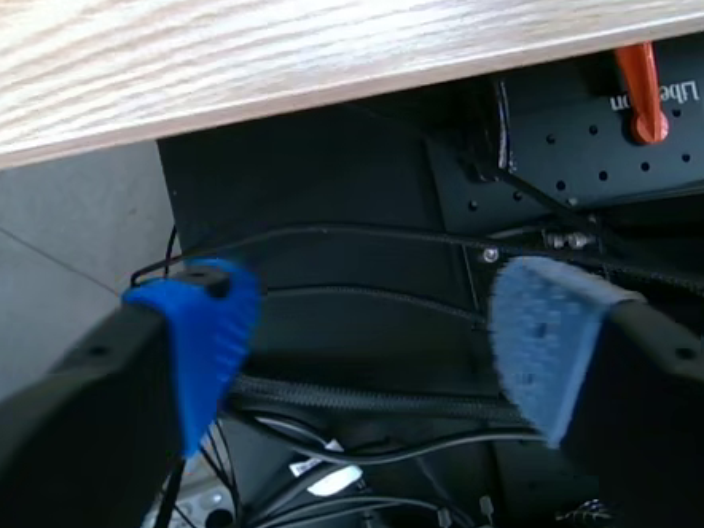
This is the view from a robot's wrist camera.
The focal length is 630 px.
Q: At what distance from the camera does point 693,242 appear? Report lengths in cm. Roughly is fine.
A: about 28 centimetres
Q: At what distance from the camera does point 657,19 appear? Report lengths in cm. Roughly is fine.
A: about 17 centimetres
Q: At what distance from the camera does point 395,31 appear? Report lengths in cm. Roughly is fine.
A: about 15 centimetres
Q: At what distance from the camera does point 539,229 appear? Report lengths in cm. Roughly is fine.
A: about 39 centimetres
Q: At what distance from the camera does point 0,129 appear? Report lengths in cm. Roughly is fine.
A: about 13 centimetres
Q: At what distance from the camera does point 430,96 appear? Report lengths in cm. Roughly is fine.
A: about 39 centimetres
